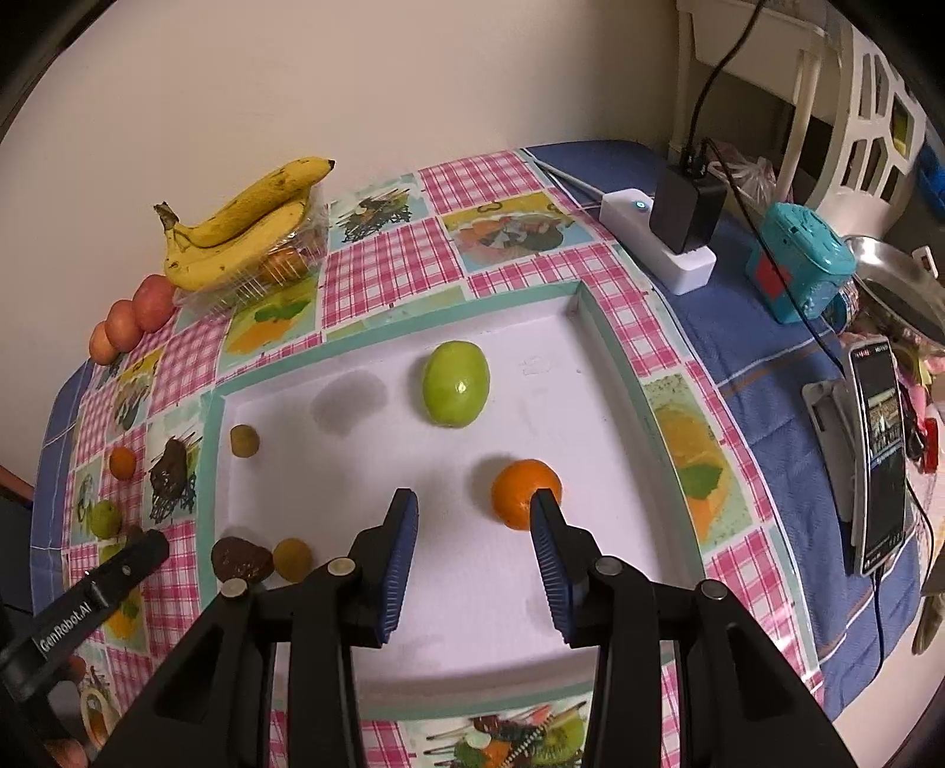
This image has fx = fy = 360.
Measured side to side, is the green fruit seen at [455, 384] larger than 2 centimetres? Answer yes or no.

Yes

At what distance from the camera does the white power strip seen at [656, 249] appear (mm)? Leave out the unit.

242

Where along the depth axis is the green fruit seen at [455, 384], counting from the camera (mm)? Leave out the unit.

193

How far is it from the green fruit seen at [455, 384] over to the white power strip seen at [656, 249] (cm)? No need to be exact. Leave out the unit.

20

